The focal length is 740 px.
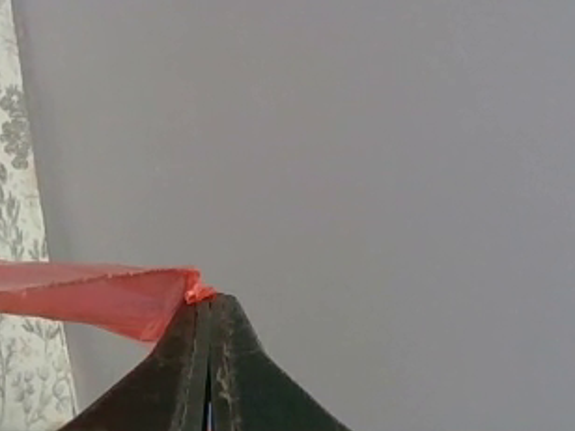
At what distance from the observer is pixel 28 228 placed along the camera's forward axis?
67.9 cm

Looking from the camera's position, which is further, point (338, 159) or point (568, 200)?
point (338, 159)

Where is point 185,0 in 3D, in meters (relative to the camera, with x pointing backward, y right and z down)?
(-0.647, -0.091, -0.191)

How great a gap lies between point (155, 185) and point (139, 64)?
4.46 inches

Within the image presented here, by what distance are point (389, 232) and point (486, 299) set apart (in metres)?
0.092

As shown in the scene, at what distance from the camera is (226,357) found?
106 millimetres

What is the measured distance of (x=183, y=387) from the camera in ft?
0.307

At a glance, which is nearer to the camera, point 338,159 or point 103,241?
point 338,159

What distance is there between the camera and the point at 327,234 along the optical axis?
0.634 m

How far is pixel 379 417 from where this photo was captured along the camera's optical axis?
0.638m

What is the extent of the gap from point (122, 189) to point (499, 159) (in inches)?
13.33

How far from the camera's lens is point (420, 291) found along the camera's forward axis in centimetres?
61.5

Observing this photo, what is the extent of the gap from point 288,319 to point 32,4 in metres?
0.393

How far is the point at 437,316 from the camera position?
2.010 ft

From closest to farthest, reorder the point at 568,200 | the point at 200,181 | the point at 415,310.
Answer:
the point at 568,200, the point at 415,310, the point at 200,181

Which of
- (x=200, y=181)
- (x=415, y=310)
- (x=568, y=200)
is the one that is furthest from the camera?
(x=200, y=181)

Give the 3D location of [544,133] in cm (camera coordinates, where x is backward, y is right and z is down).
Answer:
(-57.1, 19.2, -6.2)

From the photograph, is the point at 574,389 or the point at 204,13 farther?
the point at 204,13

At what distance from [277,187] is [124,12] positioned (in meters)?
0.218

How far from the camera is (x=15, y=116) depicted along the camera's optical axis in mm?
680

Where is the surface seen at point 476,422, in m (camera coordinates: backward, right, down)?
(-0.614, 0.153, 0.169)

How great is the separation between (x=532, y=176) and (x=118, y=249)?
1.234 ft

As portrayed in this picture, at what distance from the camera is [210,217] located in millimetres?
666
